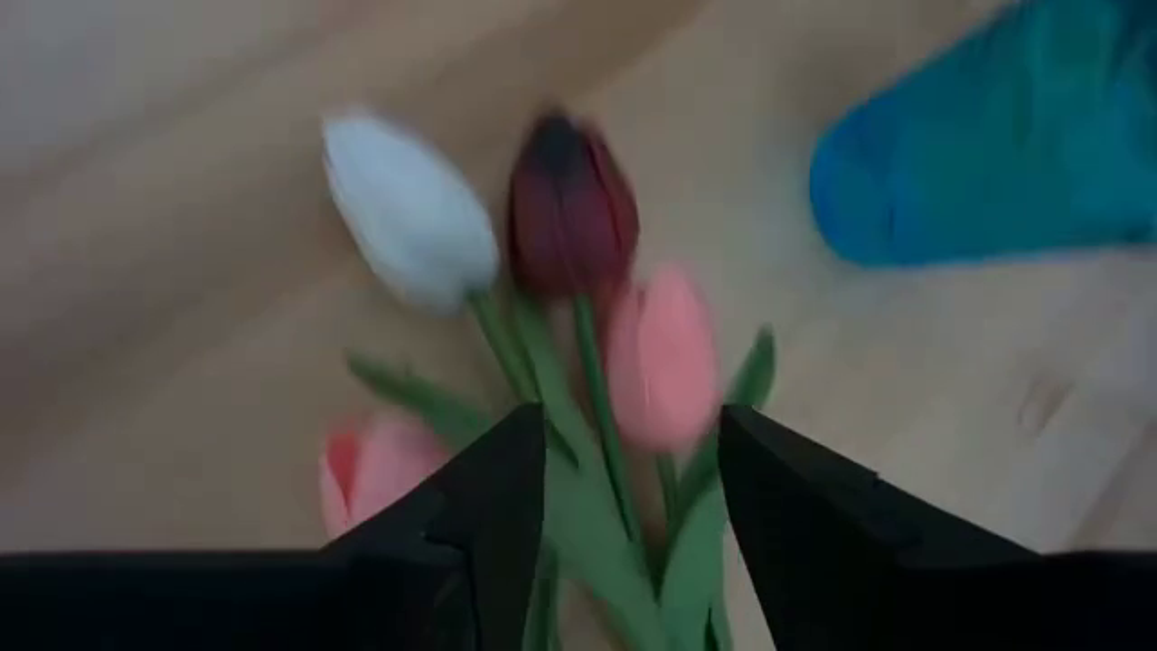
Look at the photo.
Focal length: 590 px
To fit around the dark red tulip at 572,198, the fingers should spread 1.2 in.
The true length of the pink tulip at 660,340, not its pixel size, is 1.8 in.
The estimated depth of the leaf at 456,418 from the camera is 5.6 in.
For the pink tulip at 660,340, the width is 1.2 in.
